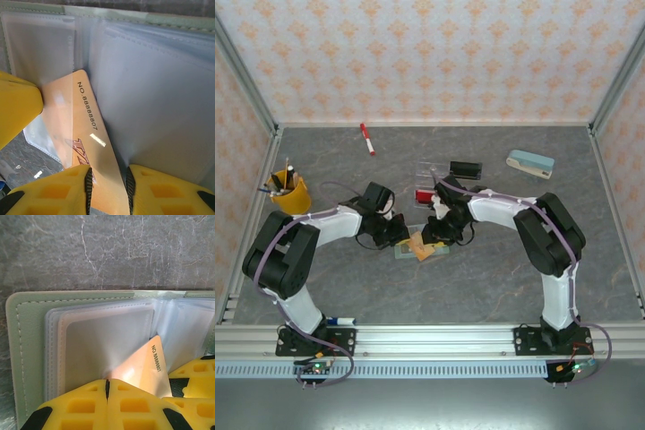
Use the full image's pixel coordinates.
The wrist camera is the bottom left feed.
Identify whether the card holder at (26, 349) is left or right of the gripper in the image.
left
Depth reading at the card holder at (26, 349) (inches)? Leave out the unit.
2.7
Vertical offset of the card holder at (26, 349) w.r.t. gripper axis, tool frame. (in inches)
up by 1.3
